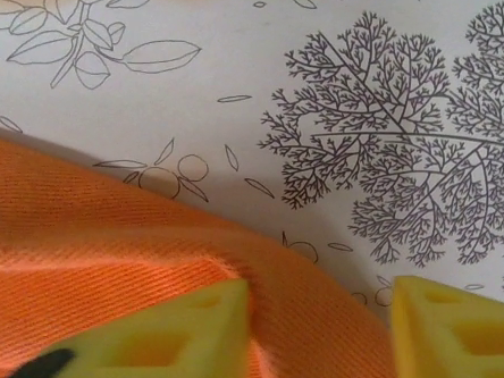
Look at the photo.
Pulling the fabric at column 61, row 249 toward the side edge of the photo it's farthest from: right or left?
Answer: right
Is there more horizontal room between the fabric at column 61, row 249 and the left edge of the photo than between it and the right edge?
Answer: no
